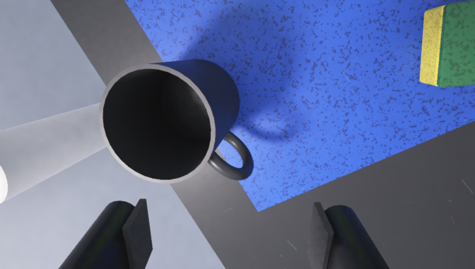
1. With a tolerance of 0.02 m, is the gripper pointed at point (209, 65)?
no
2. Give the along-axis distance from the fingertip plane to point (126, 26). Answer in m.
~0.208 m
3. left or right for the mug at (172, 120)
left
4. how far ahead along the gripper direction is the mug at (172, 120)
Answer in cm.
~19.0 cm
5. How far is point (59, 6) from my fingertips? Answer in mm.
~298 mm
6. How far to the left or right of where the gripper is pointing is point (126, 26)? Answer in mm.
left by 111 mm
